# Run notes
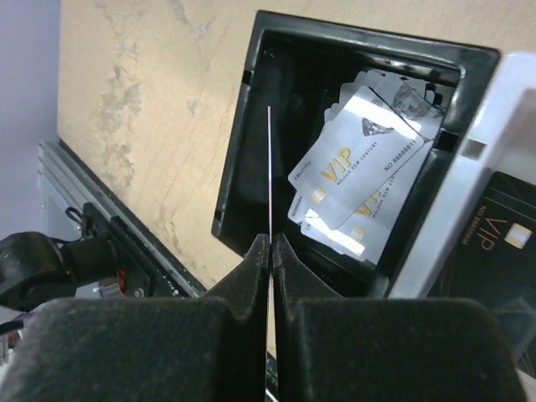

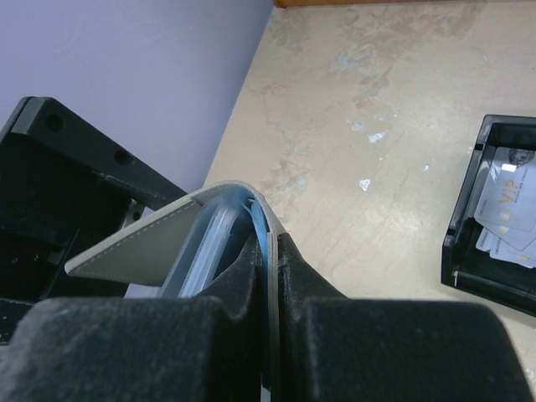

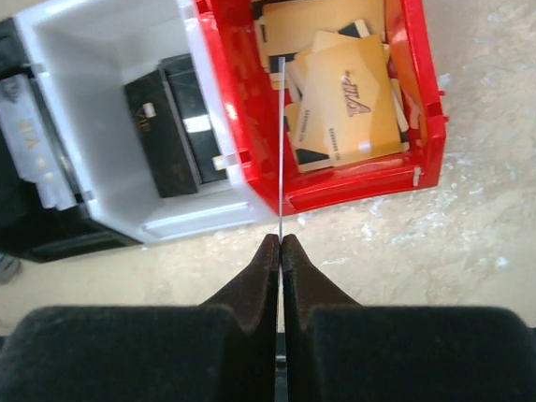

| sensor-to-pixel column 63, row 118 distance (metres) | 0.252 |
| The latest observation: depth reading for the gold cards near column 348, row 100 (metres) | 0.267 |
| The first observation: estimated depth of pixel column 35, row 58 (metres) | 0.518 |
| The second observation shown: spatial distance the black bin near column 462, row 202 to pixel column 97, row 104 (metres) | 0.535 |
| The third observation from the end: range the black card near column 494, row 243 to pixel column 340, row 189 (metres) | 0.094 |
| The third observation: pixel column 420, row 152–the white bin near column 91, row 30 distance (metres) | 0.245 |
